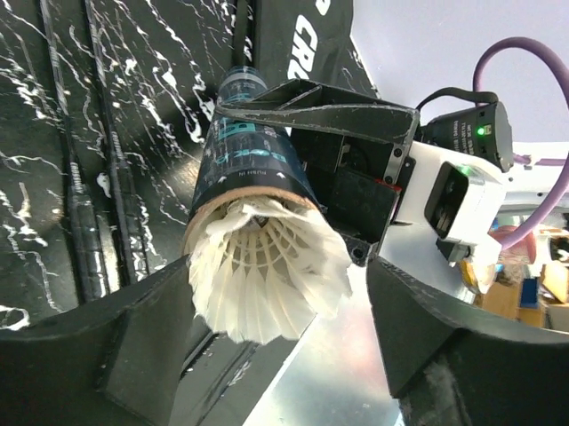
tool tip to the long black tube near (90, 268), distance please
28.0 cm

